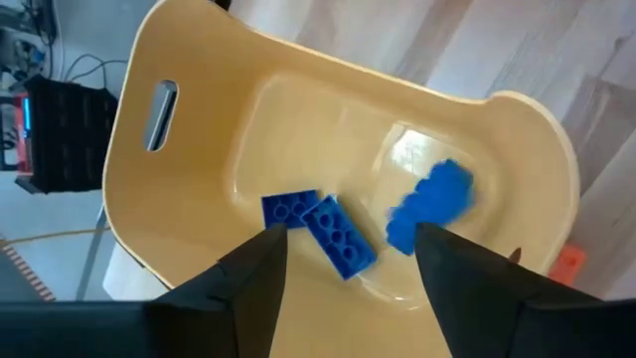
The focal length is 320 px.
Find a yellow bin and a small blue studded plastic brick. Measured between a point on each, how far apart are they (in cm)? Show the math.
Yellow bin: pixel (294, 122), depth ≈ 30.6 cm
Small blue studded plastic brick: pixel (348, 249), depth ≈ 26.6 cm
Difference across the image ≈ 12.1 cm
Depth difference = 30.6 - 26.6 = 4.0 cm
Distance = √(difference across the image² + depth difference²) = √(12.1² + 4.0²) = 12.7 cm
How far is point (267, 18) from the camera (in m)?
0.317
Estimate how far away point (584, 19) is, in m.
0.209
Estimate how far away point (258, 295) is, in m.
0.073
